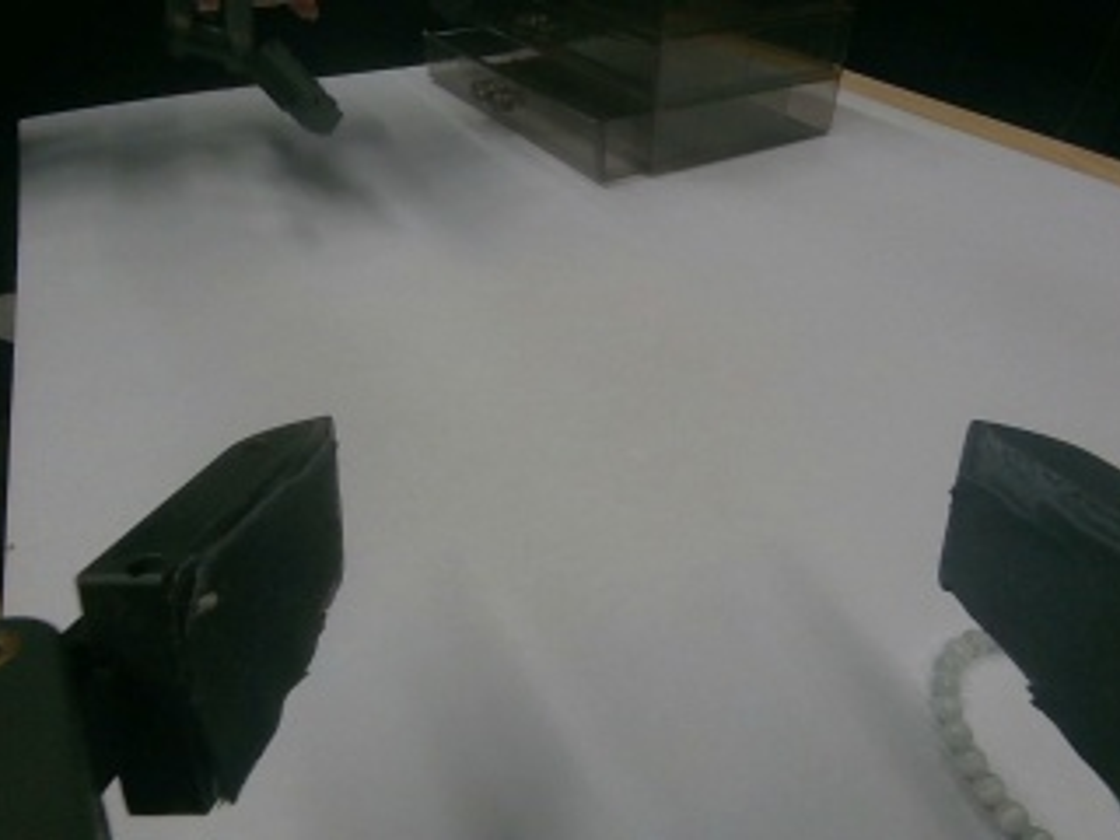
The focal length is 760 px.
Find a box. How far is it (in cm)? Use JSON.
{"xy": [649, 71], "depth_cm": 37.2}
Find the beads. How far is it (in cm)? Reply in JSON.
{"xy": [957, 719], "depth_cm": 16.5}
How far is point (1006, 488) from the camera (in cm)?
8.4
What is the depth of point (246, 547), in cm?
7.0
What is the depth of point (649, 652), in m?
0.179
